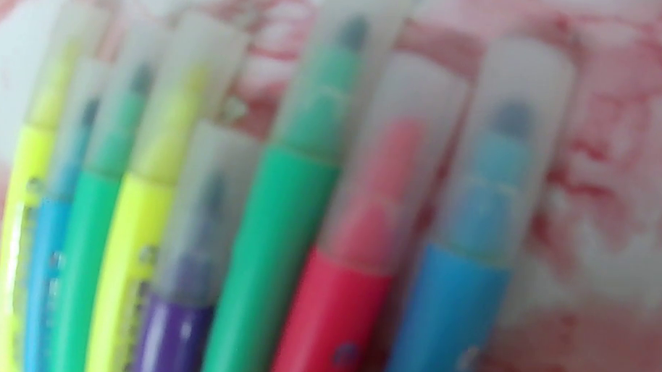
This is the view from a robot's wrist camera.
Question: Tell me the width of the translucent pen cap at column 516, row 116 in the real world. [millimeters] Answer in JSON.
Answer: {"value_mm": 16}

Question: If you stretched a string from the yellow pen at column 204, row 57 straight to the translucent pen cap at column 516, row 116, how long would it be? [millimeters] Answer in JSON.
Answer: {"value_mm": 64}

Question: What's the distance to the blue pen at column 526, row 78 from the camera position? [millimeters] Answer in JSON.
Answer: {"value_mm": 79}

